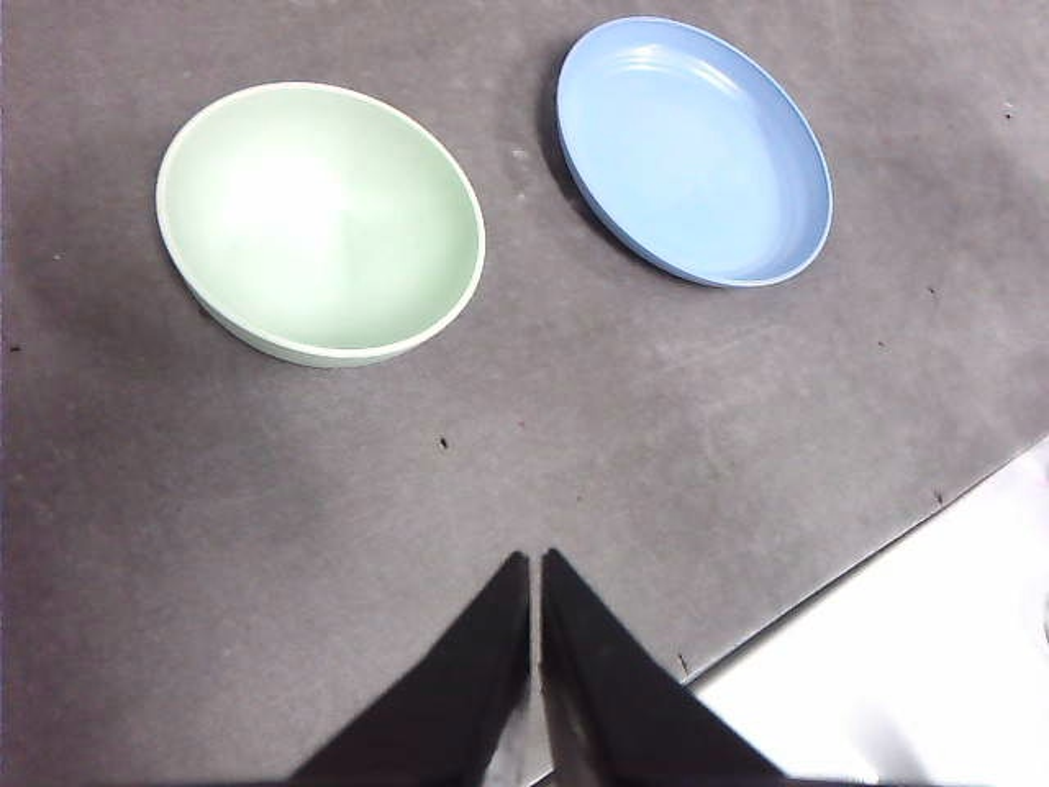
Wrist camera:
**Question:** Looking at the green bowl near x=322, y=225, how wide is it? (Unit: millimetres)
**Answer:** Maybe 132 mm.

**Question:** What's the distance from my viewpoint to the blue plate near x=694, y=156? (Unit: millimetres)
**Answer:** Around 496 mm.

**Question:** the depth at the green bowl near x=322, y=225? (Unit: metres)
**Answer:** That's 0.368 m.

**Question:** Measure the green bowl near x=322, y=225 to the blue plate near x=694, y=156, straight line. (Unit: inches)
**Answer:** About 10.1 in, straight-line.

